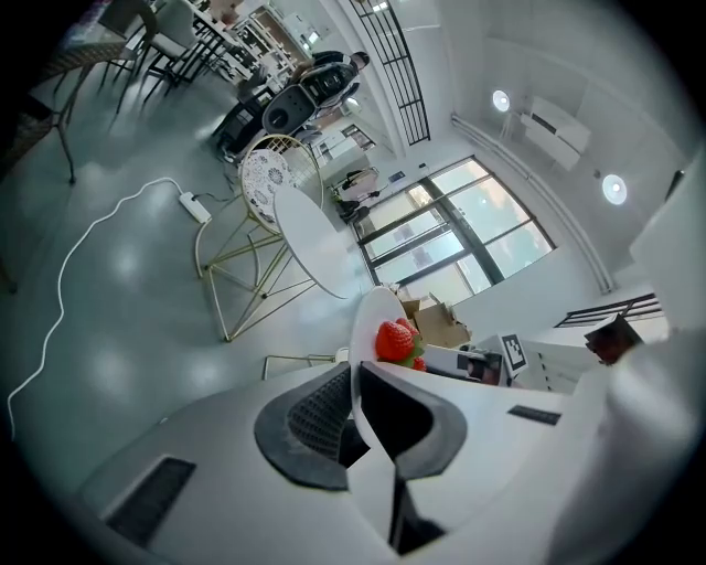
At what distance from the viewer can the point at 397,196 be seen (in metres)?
4.67

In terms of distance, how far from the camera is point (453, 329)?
8.326ft

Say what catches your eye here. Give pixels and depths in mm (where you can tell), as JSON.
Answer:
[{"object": "strawberry", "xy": [394, 340], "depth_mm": 151}, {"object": "plate", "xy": [368, 319]}]

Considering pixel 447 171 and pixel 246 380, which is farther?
pixel 447 171

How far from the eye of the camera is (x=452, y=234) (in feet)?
12.27

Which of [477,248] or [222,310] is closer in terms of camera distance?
[222,310]

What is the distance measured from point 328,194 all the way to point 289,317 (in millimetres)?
4298

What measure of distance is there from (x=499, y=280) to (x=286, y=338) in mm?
4203

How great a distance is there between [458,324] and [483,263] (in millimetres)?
1843

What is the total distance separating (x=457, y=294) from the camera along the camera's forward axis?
11.312 feet

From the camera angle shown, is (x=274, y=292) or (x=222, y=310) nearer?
(x=222, y=310)

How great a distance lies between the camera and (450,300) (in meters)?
3.48

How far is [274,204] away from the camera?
424 millimetres

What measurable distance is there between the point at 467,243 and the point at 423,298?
1.95 metres

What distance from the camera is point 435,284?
3692 millimetres

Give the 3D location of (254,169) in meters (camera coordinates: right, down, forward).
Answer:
(-0.462, -0.520, 0.611)

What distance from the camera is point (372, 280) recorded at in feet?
13.96

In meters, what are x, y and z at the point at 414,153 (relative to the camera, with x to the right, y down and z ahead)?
(1.893, -4.138, 4.424)
